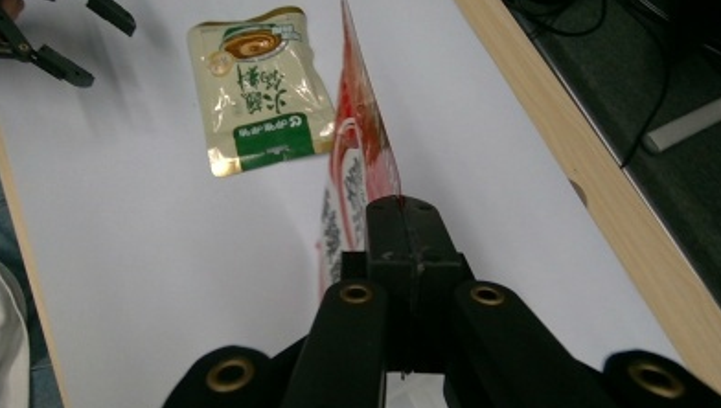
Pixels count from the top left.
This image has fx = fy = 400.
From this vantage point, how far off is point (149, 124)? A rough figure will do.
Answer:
Approximately 392 millimeters
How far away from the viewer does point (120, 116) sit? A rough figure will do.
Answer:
Approximately 391 millimeters
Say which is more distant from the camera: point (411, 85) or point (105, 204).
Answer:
Point (411, 85)
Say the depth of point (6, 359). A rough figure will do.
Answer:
Approximately 389 millimeters
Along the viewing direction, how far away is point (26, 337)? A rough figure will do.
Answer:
Approximately 400 millimeters
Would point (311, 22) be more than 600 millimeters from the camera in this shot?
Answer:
No
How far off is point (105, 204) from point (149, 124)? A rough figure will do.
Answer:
Approximately 89 millimeters
